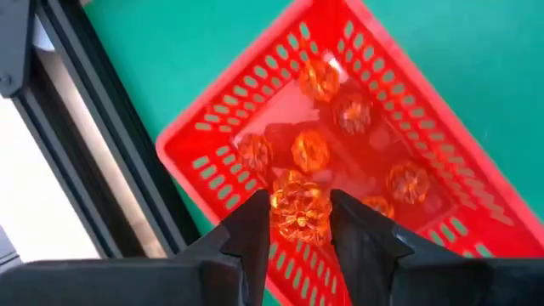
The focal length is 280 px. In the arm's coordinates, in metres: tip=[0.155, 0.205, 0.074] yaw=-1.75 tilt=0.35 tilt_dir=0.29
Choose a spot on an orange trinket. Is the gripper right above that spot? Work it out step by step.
Orange trinket: pixel (312, 149)
Spot straight below the gripper: (307, 183)
Offset right in the picture ≈ 0.003 m
Offset up in the picture ≈ 0.021 m
Picture right, in the arm's axes = (cos(yaw), sin(yaw)) = (cos(-1.75), sin(-1.75)) = (-0.178, -0.984)
Picture up, in the arm's axes = (-sin(yaw), cos(yaw)) = (0.984, -0.178)
Move = offset right * picture right + offset up * picture up = 0.003 * (-0.178, -0.984) + 0.021 * (0.984, -0.178) = (0.020, -0.007) m
Goal = tip + move = (0.155, 0.205) + (0.020, -0.007) = (0.175, 0.198) m
Distance to move = sqrt(0.020^2 + (-0.007)^2) = 0.021 m
Lined up (within 0.02 m)? 0.021 >= 0.02, so no
